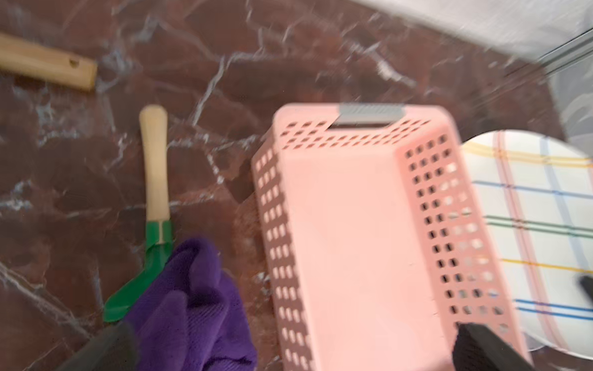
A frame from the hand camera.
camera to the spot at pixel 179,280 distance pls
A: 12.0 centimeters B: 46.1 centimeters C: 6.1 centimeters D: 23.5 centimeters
D
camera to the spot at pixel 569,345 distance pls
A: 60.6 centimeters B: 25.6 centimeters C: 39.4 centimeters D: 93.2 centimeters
C
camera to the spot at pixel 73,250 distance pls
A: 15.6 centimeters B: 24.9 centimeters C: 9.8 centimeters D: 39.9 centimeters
B
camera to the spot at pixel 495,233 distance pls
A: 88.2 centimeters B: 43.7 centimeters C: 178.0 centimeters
B
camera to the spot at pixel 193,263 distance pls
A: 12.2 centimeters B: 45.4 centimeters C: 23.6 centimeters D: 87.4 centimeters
C
